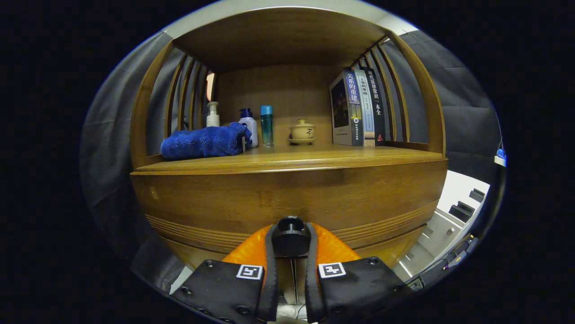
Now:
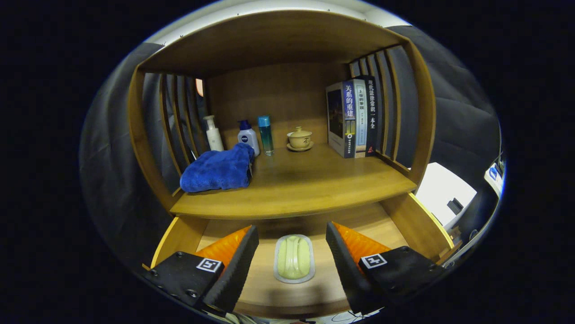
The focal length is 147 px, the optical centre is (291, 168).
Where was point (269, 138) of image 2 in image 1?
[270, 130]
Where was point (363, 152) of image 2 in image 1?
[372, 139]
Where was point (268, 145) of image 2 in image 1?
[268, 137]
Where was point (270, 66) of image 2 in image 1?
[278, 67]
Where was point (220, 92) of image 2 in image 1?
[229, 87]
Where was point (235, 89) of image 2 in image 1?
[243, 84]
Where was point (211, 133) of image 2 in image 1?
[211, 118]
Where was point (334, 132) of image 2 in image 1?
[339, 125]
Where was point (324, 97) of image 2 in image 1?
[327, 96]
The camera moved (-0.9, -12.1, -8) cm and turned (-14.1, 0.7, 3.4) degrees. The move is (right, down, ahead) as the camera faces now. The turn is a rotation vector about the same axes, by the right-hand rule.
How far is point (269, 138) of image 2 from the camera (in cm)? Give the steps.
Same point in image 1: (270, 130)
Lens distortion: too large to triangulate
Estimated depth ≈ 45.2 cm
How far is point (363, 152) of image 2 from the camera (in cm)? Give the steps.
Same point in image 1: (372, 139)
Lens distortion: too large to triangulate
Estimated depth ≈ 38.0 cm
